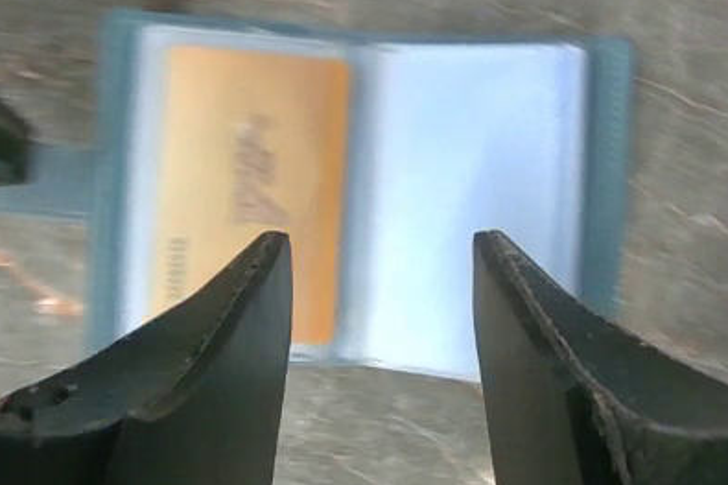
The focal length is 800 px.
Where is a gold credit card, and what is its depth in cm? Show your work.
Location: (253, 133)
Edges: (159, 189), (341, 201)
Size in pixels = sqrt((341 - 159)^2 + (201 - 189)^2) = 182 px
True size: about 5.3 cm
Distance from the camera = focal length * true size / size in pixels = 800 * 5.3 / 182 = 23.3 cm
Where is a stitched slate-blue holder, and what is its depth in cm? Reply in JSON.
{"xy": [80, 189], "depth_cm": 26.5}
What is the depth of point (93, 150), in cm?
26.4
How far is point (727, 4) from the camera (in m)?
0.236
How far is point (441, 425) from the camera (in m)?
0.248
